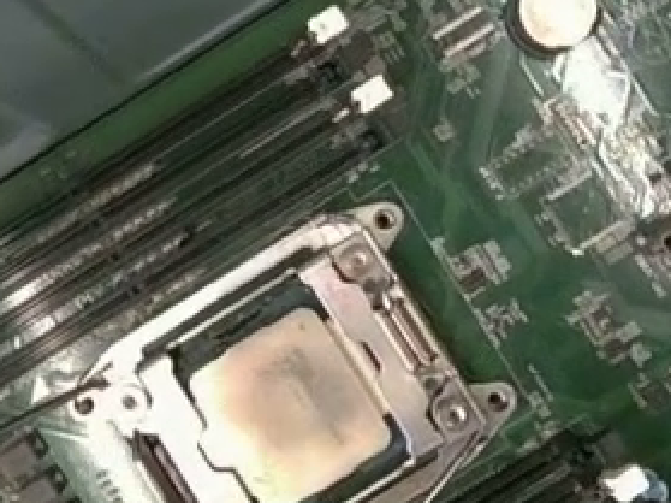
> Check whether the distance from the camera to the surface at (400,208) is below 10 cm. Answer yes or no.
no
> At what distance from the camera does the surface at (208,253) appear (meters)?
0.251 m
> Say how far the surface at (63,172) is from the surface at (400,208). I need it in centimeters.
9.0 cm
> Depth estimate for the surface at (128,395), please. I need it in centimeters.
24.7 cm
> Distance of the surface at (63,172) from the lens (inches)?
9.8 in
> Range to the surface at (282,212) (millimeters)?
252 mm
